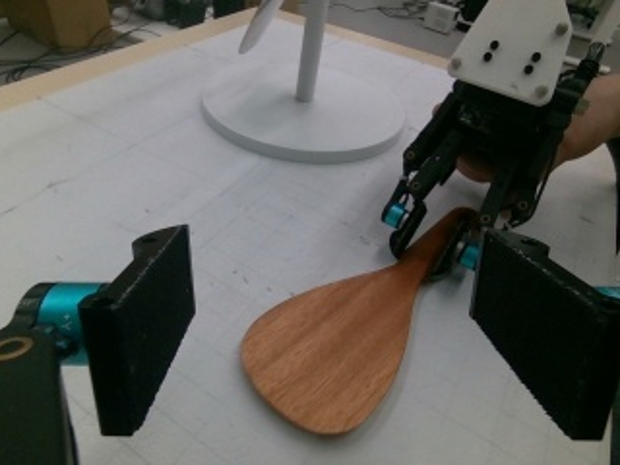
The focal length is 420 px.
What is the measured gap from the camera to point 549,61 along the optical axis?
210mm

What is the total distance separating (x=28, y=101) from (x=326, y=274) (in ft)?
1.105

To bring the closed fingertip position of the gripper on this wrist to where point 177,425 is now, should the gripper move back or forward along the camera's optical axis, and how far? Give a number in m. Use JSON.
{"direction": "forward", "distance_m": 0.078}

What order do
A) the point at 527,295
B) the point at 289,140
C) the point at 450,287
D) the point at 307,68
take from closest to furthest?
the point at 527,295, the point at 450,287, the point at 289,140, the point at 307,68

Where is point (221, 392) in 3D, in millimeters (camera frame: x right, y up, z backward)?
(-44, -79, -207)

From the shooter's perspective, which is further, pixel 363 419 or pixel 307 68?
pixel 307 68

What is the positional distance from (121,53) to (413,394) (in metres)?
0.493

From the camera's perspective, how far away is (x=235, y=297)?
0.251 m

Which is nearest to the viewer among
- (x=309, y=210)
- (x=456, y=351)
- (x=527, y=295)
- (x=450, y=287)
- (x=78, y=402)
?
(x=527, y=295)

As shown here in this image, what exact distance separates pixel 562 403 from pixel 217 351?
0.586 ft

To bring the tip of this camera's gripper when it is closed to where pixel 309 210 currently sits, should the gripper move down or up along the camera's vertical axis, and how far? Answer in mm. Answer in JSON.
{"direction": "up", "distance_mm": 24}

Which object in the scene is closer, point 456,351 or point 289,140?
point 456,351

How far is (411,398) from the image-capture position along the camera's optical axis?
0.719ft

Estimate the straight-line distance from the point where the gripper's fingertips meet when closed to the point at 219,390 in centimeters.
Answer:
12.8

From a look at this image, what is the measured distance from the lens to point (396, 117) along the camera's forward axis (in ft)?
1.406

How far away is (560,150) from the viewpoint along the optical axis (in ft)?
0.968

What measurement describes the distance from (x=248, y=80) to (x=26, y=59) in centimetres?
189.5

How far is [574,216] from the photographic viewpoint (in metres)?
0.361

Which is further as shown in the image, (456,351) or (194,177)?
(194,177)

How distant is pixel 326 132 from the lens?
0.387 meters

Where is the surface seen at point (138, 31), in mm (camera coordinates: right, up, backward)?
(-881, 1028, -2109)

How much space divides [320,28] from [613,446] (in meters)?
0.371

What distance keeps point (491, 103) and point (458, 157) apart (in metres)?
0.057

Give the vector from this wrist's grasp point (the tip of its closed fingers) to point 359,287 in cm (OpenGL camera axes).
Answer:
(2.5, -2.7, -14.9)

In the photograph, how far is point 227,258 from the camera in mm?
273

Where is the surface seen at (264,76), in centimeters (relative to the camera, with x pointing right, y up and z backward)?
(-5.1, 17.3, -46.3)

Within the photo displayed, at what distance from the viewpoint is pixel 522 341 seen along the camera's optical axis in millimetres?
87
